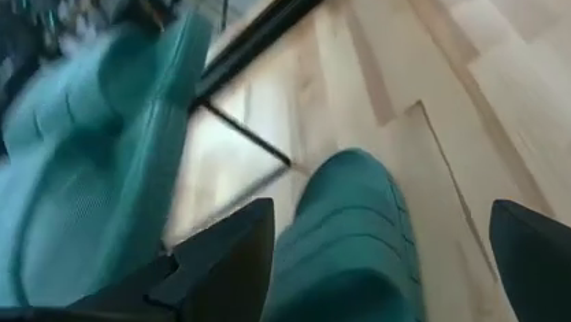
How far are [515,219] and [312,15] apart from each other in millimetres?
506

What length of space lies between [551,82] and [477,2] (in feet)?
0.380

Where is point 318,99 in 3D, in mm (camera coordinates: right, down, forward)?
(35, -63, 452)

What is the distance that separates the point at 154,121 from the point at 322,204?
0.119 m

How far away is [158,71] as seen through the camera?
0.849 ft

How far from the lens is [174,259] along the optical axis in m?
0.076

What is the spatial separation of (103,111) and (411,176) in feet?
0.664

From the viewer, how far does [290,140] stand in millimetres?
453

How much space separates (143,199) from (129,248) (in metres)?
0.022

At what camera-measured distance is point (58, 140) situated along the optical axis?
263 millimetres

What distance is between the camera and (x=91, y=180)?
232 millimetres

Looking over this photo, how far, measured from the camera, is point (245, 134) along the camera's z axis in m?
0.409

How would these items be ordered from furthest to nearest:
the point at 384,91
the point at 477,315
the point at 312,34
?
the point at 312,34
the point at 384,91
the point at 477,315

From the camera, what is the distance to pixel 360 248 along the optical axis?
24.4 centimetres

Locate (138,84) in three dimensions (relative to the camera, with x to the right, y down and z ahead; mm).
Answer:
(-85, -45, 272)

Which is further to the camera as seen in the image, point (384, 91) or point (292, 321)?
point (384, 91)

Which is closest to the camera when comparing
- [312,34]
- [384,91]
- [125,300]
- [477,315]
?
[125,300]

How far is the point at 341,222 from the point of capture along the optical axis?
0.883ft

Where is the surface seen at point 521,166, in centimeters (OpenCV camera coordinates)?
(14.2, 0.4, 25.1)

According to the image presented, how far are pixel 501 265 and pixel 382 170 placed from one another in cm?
21.9

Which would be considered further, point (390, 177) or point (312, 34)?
point (312, 34)

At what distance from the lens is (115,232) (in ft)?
0.649

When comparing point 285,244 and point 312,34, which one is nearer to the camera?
point 285,244
